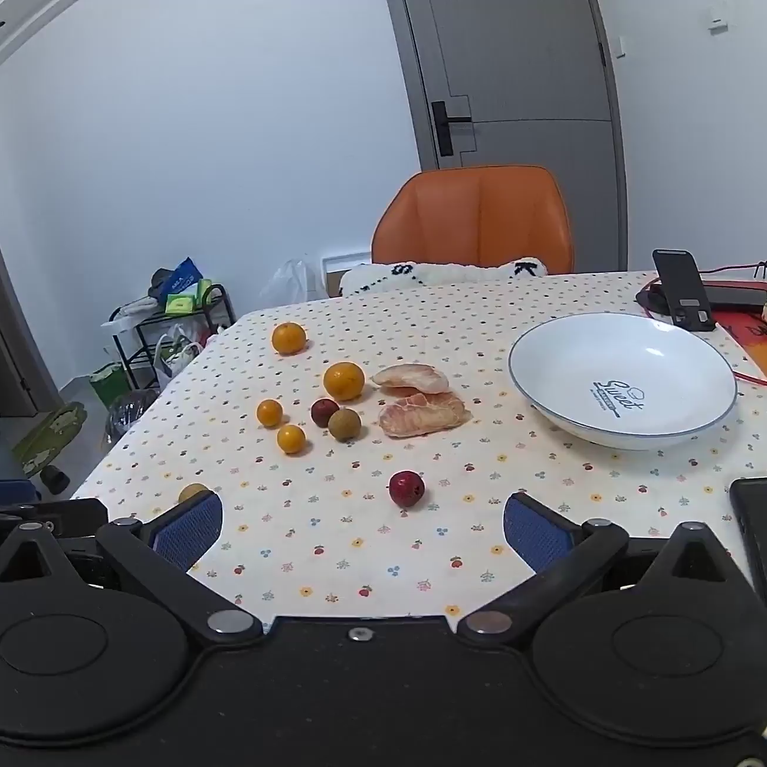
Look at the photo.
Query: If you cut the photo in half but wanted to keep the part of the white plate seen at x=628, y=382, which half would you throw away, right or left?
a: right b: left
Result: b: left
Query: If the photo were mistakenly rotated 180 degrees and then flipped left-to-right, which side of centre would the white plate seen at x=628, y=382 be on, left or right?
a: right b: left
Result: a: right
